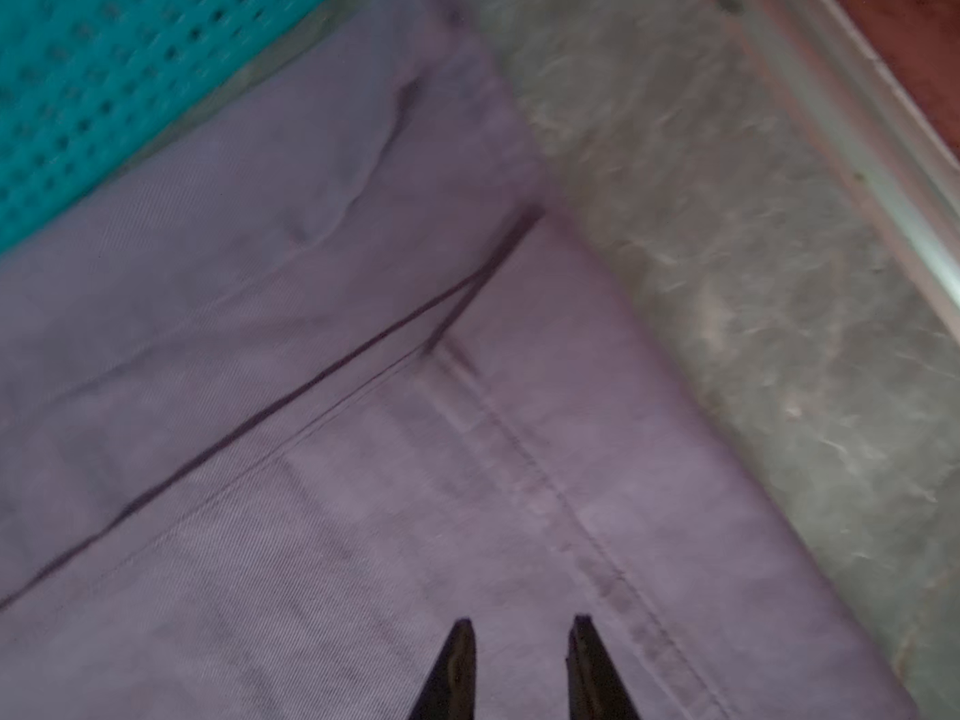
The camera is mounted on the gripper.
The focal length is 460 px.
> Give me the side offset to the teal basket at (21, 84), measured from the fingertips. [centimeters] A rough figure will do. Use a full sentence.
Lining my fingers up with the teal basket at (21, 84) takes a sideways move of 15 centimetres left.
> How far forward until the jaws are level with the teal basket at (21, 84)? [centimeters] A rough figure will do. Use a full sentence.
The fingertips would draw even with the teal basket at (21, 84) after a forward move of 11 centimetres.
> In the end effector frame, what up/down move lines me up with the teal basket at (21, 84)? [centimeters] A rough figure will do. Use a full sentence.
In the gripper's own frame, the teal basket at (21, 84)'s up/down displacement from the approach line is 10 centimetres up.
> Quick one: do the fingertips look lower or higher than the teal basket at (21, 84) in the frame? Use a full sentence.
In the frame, the fingertips appear lower than the teal basket at (21, 84).
